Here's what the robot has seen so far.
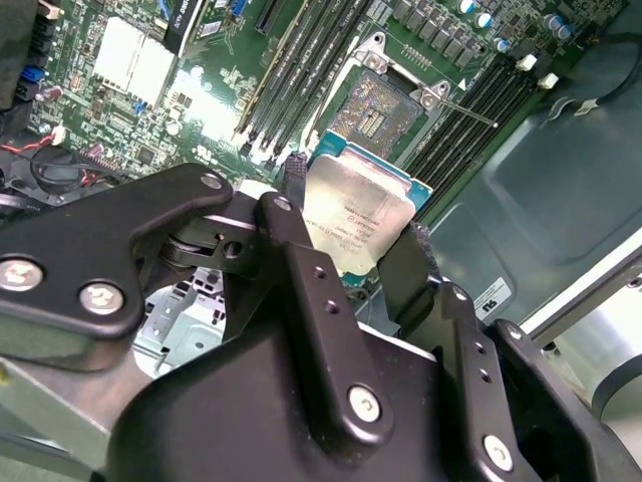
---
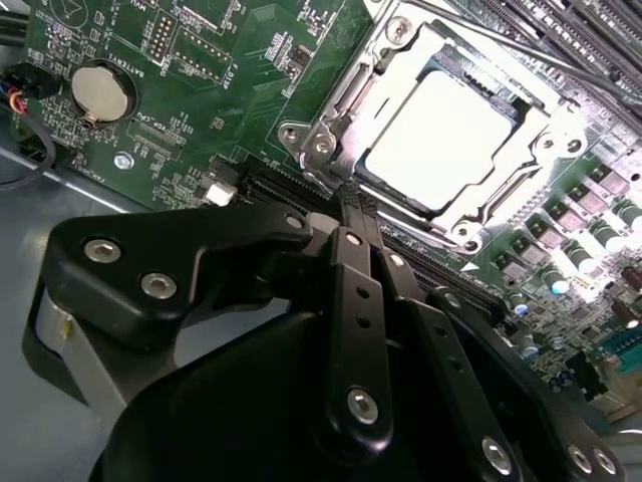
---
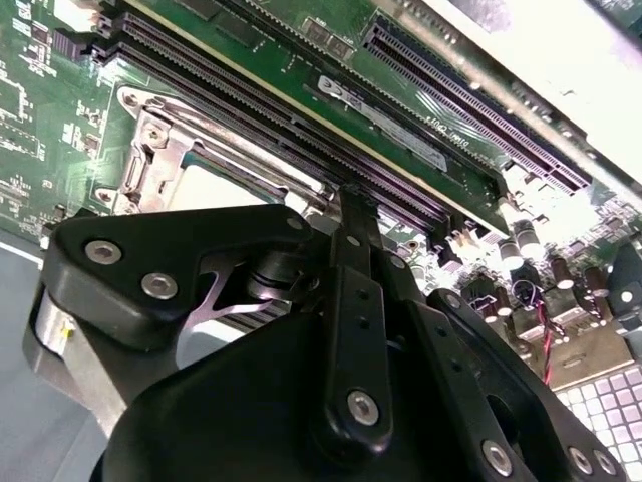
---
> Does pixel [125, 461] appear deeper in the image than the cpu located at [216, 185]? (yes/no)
no
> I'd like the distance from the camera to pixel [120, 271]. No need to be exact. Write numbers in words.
three inches
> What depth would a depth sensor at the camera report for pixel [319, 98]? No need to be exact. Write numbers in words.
four inches
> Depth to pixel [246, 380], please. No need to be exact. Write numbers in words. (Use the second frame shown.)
three inches
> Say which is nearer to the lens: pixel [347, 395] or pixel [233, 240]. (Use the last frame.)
pixel [347, 395]
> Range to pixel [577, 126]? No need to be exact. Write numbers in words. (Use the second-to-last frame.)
six inches
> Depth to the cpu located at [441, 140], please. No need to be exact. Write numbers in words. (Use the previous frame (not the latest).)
six inches
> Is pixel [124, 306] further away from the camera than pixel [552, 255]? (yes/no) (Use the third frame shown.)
no
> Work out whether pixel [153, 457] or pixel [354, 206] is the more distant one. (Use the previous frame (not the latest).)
pixel [354, 206]
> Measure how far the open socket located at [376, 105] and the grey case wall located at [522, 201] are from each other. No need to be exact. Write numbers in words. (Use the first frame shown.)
five inches
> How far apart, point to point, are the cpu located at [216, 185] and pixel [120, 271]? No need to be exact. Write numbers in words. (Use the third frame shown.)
four inches
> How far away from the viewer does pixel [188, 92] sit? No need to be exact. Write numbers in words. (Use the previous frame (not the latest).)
six inches
